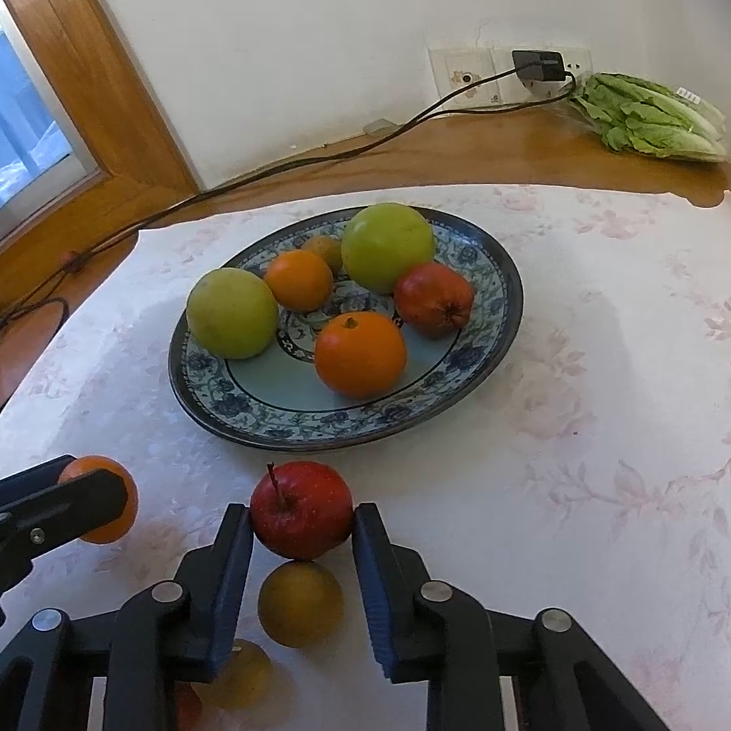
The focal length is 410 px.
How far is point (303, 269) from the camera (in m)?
0.189
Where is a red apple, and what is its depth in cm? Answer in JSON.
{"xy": [301, 508], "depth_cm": 10.8}
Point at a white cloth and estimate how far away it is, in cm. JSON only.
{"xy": [634, 475], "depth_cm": 10.8}
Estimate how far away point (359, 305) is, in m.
0.198
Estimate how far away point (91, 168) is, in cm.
43.8
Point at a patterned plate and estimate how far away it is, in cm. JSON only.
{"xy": [269, 401], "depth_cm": 17.5}
